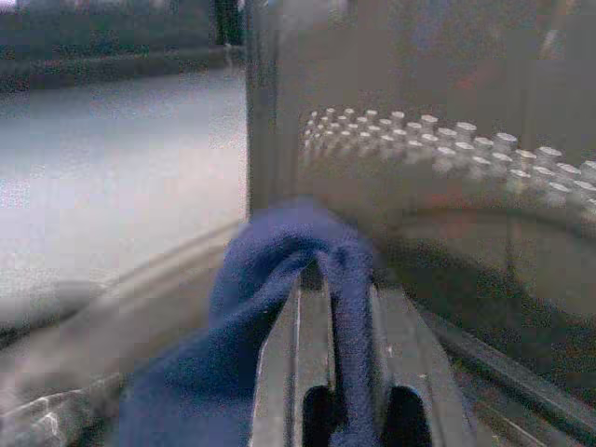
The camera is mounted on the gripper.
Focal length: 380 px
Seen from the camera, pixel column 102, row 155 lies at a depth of 470 mm.
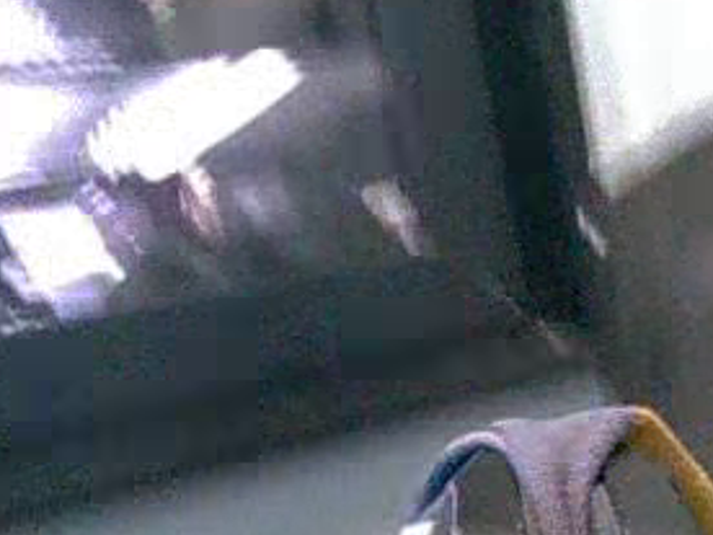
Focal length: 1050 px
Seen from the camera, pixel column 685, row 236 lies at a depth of 400 mm.
